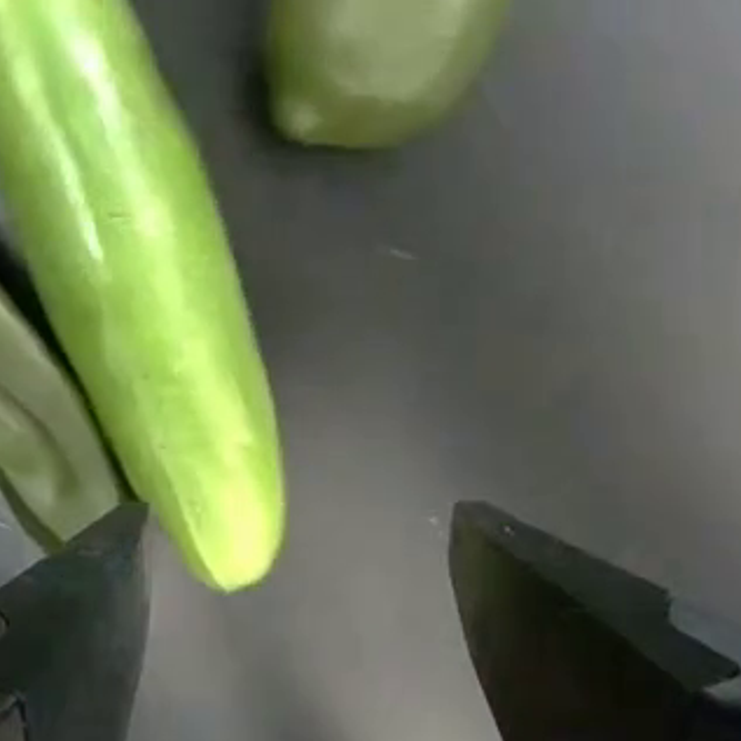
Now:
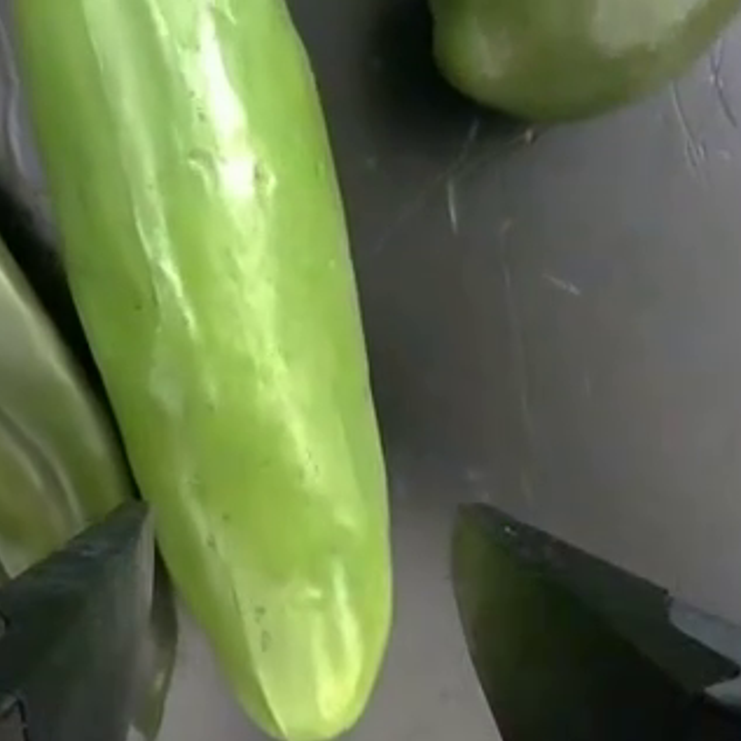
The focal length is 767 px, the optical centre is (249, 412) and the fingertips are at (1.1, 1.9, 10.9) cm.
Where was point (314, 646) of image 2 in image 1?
[230, 515]
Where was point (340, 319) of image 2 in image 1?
[228, 306]
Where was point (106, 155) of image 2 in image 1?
[56, 222]
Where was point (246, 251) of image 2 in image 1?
[156, 271]
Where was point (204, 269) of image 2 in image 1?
[130, 287]
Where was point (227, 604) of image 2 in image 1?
[173, 507]
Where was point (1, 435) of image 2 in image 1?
[8, 408]
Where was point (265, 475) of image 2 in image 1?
[184, 416]
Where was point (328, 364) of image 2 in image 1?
[220, 338]
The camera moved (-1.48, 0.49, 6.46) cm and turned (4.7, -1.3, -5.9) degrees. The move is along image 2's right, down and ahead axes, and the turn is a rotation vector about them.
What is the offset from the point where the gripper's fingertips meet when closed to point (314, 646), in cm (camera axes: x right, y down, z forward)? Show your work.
In image 1: (230, 515)
Lens distortion: small
Corrected for the turn = (230, 515) rotated by (-4.7, 1.3, 5.9) degrees = (233, 578)
Shift in x = 233 - 314 = -81 px
Pixels from centre = 233 - 249 = -16 px
Depth = (focal length * move right - pixels from centre * move ahead) / shift = (767 * (-1.48) - (-16) * 6.46) / (-81) = (-1135.16 - (-103.36)) / (-81) = -1031.8 / (-81) = 12.7 cm
Right of the camera = (x - centre x) * depth / focal length = (314 - 249) * 12.7 / 767 = 1.1 cm
Down from the camera = (y - centre y) * depth / focal length = (646 - 412) * 12.7 / 767 = 3.9 cm
Offset = (right, down, depth) - fingertips = (1.1, 3.9, 12.7) - (1.1, 1.9, 10.9) = (0.0, 2.0, 1.8) cm
If I closed now, would that point be between the fingertips? no
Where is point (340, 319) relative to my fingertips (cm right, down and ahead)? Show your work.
In image 1: (228, 306)
Lens distortion: small
Corrected for the turn = (228, 306) rotated by (-4.7, 1.3, 5.9) degrees = (253, 369)
Shift in x = 253 - 340 = -87 px
Pixels from centre = 253 - 249 = 4 px
Depth = (focal length * move right - pixels from centre * move ahead) / shift = (767 * (-1.48) - 4 * 6.46) / (-87) = (-1135.16 - 25.84) / (-87) = -1161 / (-87) = 13.3 cm
Right of the camera = (x - centre x) * depth / focal length = (340 - 249) * 13.3 / 767 = 1.6 cm
Down from the camera = (y - centre y) * depth / focal length = (319 - 412) * 13.3 / 767 = -1.6 cm
Offset = (right, down, depth) - fingertips = (1.6, -1.6, 13.3) - (1.1, 1.9, 10.9) = (0.5, -3.5, 2.4) cm
If I closed now, would that point be between the fingertips? no
